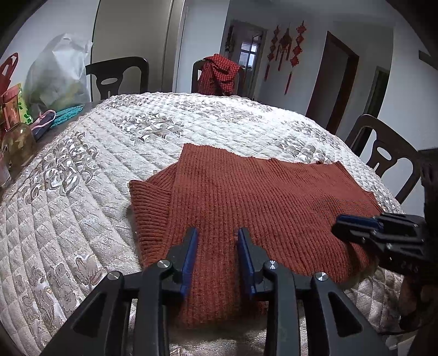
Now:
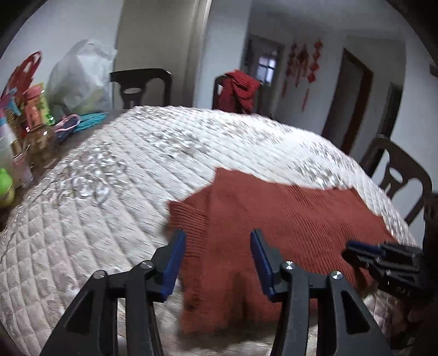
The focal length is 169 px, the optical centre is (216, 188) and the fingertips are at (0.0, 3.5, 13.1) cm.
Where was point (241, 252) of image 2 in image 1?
[211, 234]
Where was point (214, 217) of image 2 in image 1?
[180, 194]
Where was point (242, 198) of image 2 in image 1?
[213, 174]
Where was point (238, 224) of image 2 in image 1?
[208, 201]
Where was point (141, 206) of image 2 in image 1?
[107, 190]
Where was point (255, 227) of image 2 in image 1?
[229, 205]
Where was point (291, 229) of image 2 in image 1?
[270, 205]
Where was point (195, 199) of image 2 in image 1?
[160, 177]
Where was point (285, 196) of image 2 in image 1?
[263, 171]
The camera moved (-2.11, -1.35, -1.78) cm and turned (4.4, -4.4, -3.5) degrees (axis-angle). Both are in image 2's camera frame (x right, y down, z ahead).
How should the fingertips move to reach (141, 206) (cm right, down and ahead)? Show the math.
Same point in image 1: (107, 190)
Lens distortion: too large to triangulate
Depth ~ 18.9 cm
Right of the camera ~ -9.0 cm
Down from the camera ~ 2.1 cm
Offset = (right, down, depth) - fingertips = (-9.0, 2.1, 18.9) - (0.0, 3.5, 13.1) = (-9.0, -1.4, 5.8) cm
Between the fingers? no
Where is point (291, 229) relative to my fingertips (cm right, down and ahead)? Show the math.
Same point in image 1: (270, 205)
Lens distortion: small
Without the rotation = (270, 205) rotated by (-4.4, 4.4, 3.5) degrees = (284, 223)
Shift in x = 284 - 291 = -7 px, too small to triangulate
Depth ~ 17.3 cm
Right of the camera ~ 8.4 cm
Down from the camera ~ 4.6 cm
Offset = (right, down, depth) - fingertips = (8.4, 4.6, 17.3) - (0.0, 3.5, 13.1) = (8.4, 1.1, 4.2) cm
Between the fingers? no
